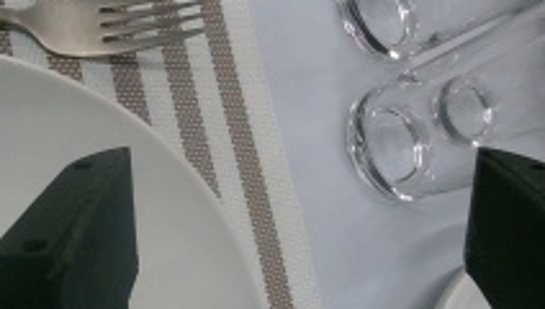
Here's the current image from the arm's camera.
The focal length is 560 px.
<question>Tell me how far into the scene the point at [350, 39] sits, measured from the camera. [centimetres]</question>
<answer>29.3</answer>
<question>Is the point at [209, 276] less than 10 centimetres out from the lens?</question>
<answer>Nope</answer>
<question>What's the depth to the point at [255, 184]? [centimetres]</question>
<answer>23.1</answer>
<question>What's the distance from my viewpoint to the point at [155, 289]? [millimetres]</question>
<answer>188</answer>
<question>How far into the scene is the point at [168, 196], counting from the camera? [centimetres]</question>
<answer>19.1</answer>
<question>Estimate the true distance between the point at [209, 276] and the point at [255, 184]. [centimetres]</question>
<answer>5.0</answer>
